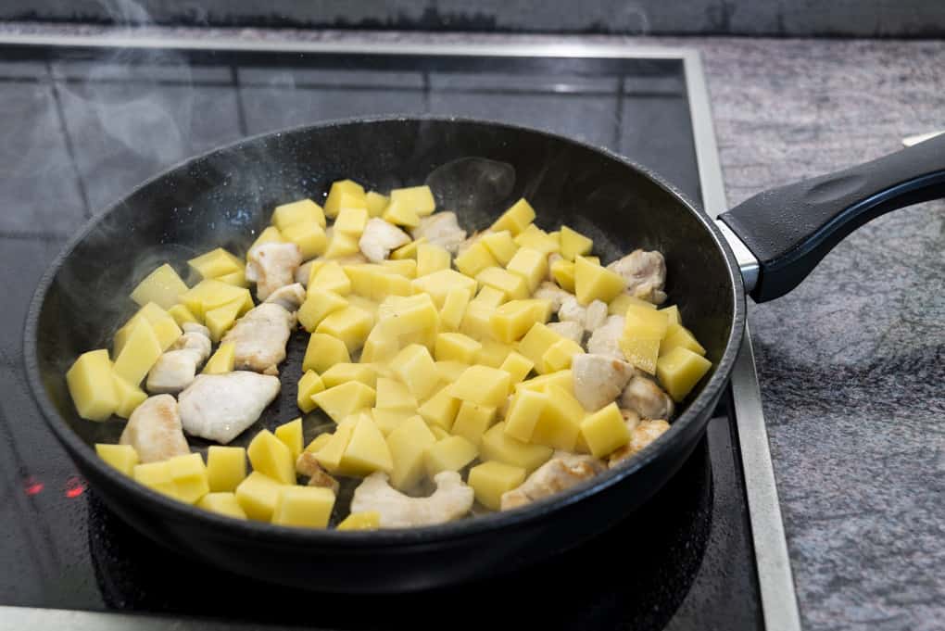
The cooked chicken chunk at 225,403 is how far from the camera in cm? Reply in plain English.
Somewhere near 56.5 centimeters.
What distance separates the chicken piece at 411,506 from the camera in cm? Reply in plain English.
Around 51.1 centimeters.
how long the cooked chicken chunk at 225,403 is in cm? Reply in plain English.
I'd say 4.5 centimeters.
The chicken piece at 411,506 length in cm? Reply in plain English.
Around 4.7 centimeters long.
